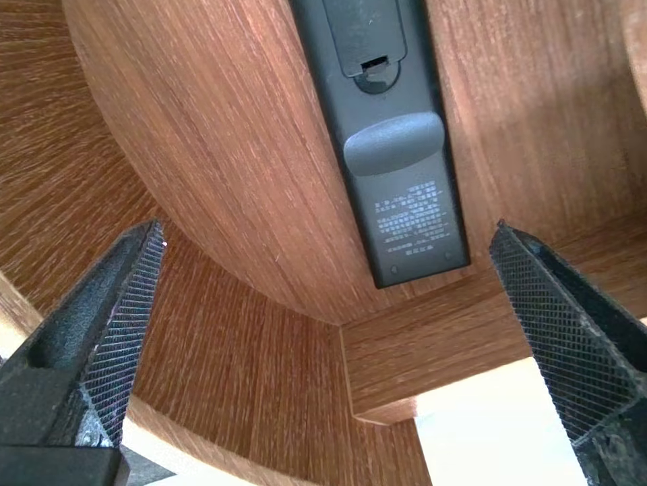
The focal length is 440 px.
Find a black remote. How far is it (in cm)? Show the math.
Pixel: (392, 156)
Endpoints: (334, 144), (444, 115)
Size in pixels = √((444 - 334)² + (144 - 115)²) = 114 px
Actual size ≈ 4.8 cm
Distance from the camera = focal length × actual size / size in pixels = 440 × 4.8 / 114 = 18.5 cm
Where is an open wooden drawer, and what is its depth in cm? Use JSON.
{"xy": [230, 121], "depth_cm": 20.0}
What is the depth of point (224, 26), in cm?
17.9
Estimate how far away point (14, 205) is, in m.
0.136
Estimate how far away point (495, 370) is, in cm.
19.3
